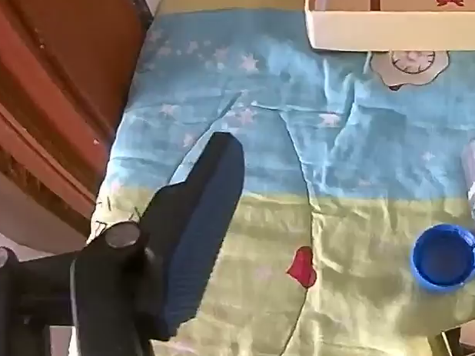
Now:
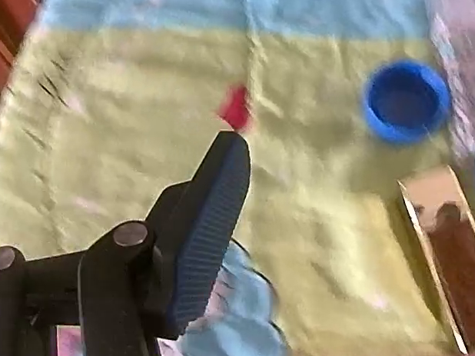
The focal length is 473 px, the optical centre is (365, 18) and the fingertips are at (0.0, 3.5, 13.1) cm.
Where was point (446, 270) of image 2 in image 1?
out of view
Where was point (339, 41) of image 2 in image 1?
[387, 202]
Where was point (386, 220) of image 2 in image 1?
out of view
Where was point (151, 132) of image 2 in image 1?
[230, 288]
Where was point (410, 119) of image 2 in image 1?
[449, 275]
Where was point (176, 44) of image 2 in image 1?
[242, 206]
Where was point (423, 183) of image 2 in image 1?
[461, 329]
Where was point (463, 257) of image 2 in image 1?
out of view
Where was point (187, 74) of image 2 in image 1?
[255, 235]
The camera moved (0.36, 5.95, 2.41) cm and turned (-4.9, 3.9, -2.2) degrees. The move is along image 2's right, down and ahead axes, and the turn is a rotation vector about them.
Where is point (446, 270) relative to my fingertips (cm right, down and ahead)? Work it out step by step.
In image 1: out of view, so can't triangulate
Depth by eye ~ 12.6 cm
Right of the camera ~ 2.4 cm
Down from the camera ~ 7.6 cm
Offset = (right, down, depth) - fingertips = (2.4, 7.6, 12.6) - (0.0, 3.5, 13.1) = (2.4, 4.1, -0.5) cm
Between the fingers? no
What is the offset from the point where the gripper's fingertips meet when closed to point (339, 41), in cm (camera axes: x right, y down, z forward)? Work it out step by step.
In image 1: (387, 202)
Lens distortion: too large to triangulate
Depth by eye ~ 19.5 cm
Right of the camera = (x - centre x) * depth / focal length = (339 - 365) * 19.5 / 473 = -1.1 cm
Down from the camera = (y - centre y) * depth / focal length = (41 - 18) * 19.5 / 473 = 0.9 cm
Offset = (right, down, depth) - fingertips = (-1.1, 0.9, 19.5) - (0.0, 3.5, 13.1) = (-1.1, -2.6, 6.4) cm
Between the fingers? no
